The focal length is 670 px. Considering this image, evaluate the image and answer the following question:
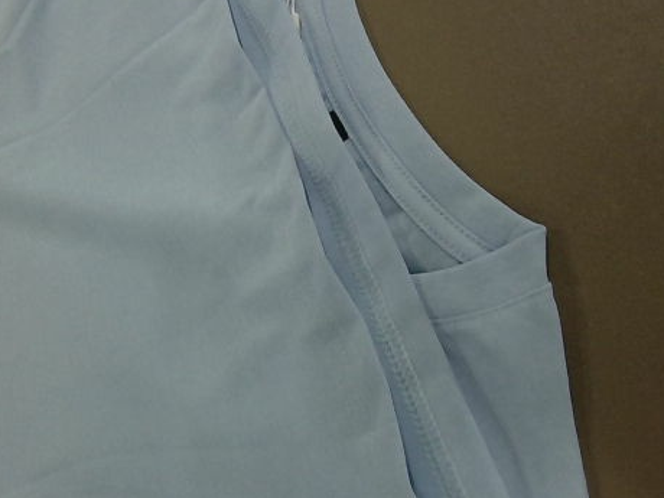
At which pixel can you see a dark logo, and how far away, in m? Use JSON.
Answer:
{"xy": [338, 129], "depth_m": 0.267}

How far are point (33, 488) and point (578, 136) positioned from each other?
0.879ft

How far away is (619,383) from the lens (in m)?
0.203

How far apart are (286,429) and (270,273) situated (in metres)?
0.059

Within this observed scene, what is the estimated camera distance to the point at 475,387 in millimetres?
221

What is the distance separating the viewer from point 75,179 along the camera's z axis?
32.3cm

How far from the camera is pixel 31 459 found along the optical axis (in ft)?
0.991

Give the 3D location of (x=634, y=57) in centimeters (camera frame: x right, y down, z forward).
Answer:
(10.1, -6.4, 22.0)

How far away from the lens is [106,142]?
0.320 metres

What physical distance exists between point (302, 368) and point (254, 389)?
2.2 centimetres

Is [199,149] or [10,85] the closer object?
[199,149]

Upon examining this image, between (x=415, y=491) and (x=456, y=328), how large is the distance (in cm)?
5.5

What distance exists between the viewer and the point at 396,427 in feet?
0.741

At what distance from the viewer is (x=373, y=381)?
0.762ft

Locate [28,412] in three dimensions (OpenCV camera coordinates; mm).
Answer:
(-139, 74, 309)

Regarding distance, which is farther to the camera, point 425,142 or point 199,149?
point 199,149

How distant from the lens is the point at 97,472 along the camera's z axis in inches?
11.20

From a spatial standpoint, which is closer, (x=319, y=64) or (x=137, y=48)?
(x=319, y=64)
